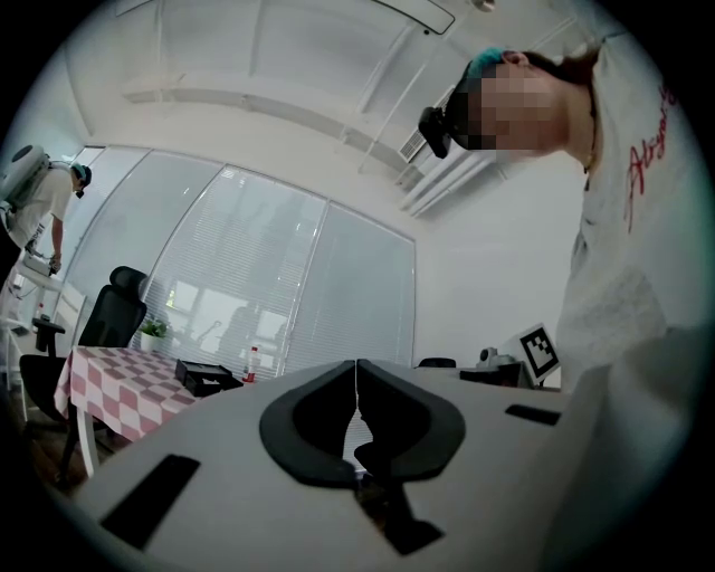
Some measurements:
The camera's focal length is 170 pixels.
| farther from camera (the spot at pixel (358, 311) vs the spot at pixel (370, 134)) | the spot at pixel (370, 134) |
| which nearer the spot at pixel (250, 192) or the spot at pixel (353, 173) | the spot at pixel (250, 192) |
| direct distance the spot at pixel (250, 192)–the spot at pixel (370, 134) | 1.6 m |
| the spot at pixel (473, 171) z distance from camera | 1.4 m |
